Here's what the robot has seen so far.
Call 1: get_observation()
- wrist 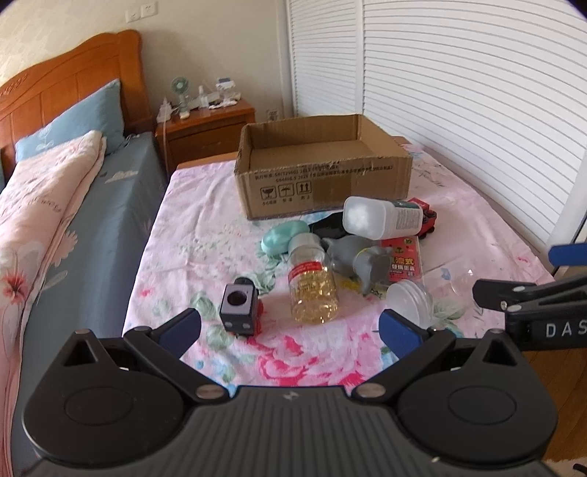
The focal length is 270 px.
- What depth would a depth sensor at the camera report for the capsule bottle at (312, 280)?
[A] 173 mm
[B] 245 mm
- [B]
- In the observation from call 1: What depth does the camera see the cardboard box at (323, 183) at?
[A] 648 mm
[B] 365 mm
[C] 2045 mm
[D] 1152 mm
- [B]
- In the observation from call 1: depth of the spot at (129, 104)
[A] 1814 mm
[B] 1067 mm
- [B]
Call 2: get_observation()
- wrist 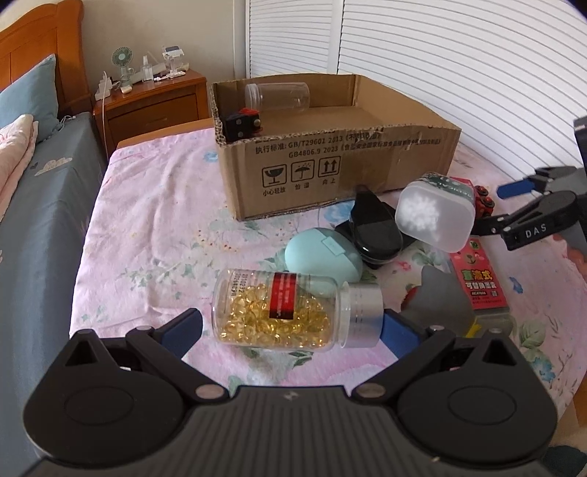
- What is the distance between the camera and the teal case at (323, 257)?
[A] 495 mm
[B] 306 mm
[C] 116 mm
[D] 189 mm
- [D]
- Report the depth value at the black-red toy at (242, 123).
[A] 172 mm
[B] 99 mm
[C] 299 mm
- [C]
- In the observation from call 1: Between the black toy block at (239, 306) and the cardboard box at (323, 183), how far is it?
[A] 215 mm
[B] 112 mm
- [A]
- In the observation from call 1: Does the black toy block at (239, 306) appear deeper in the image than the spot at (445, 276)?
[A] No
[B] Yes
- [A]
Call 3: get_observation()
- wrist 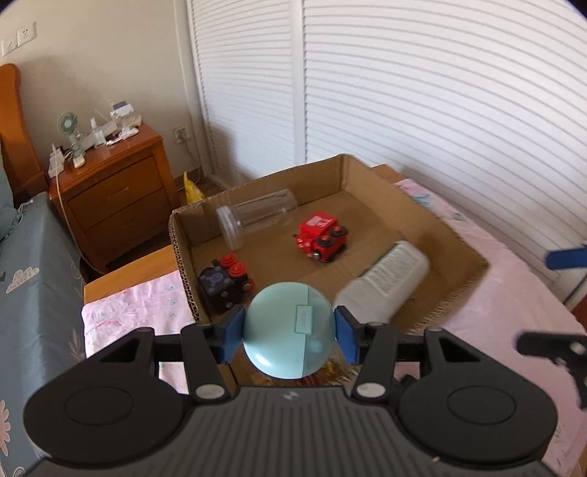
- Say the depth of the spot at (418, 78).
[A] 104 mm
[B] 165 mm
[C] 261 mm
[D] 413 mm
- [D]
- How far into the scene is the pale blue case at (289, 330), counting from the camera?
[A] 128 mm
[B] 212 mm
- [A]
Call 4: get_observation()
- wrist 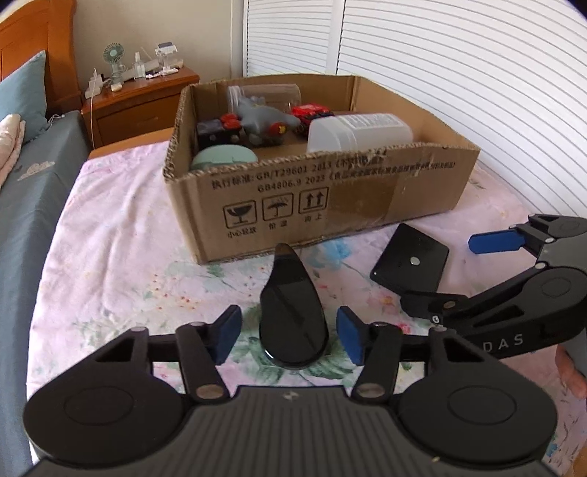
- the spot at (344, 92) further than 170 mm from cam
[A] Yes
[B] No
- [A]
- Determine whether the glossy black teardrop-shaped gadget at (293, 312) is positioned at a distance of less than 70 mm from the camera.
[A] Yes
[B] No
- [B]
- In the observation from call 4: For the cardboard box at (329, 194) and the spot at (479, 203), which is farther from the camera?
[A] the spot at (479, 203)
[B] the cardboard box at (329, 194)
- [A]
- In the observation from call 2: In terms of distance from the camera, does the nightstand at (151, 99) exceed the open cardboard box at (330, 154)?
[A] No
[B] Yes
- [B]
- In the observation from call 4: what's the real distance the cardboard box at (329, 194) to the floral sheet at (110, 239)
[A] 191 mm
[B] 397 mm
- [A]
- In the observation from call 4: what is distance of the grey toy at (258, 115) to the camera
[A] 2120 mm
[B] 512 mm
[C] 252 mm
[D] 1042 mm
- [C]
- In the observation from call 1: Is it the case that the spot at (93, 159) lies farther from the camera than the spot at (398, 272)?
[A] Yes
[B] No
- [A]
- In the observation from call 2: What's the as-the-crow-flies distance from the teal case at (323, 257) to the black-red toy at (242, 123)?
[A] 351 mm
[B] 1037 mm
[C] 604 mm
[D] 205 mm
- [D]
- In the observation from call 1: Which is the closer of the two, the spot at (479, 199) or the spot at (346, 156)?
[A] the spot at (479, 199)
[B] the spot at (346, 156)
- [A]
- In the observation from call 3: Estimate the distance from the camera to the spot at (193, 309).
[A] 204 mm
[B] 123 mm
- [A]
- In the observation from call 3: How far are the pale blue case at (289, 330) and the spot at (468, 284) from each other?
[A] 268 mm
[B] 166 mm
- [B]
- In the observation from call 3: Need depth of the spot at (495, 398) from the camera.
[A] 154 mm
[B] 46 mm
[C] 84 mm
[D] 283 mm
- [B]
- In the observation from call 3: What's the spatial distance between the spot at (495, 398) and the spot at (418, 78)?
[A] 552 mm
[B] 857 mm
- [A]
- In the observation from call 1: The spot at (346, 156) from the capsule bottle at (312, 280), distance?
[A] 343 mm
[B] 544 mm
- [A]
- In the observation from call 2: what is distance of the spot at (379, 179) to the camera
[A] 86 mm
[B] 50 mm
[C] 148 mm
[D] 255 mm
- [D]
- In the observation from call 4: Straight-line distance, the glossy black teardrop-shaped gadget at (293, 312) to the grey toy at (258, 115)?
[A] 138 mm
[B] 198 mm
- [B]
